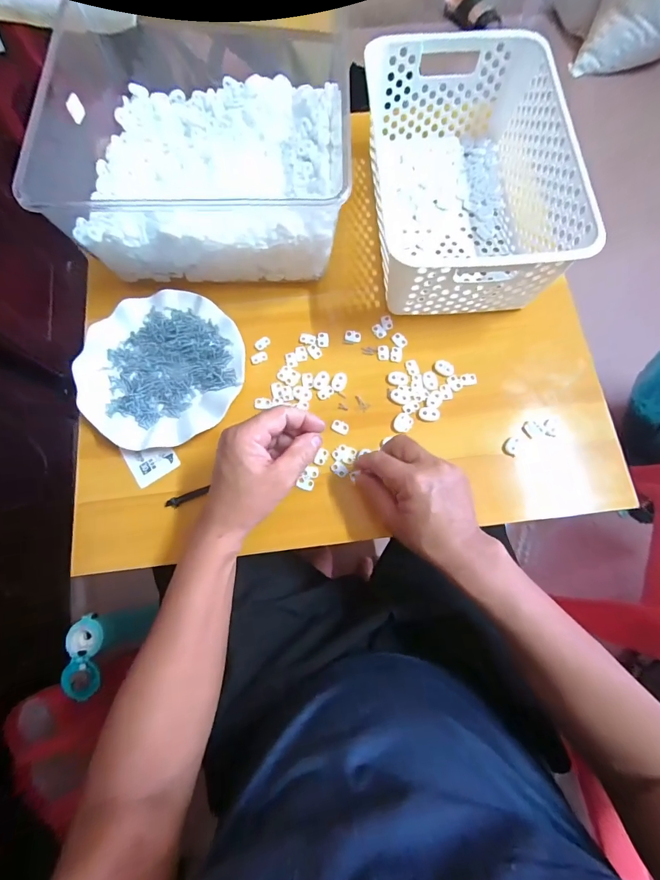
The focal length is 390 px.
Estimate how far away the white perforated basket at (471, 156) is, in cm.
45.3
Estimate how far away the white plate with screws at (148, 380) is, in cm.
44.0
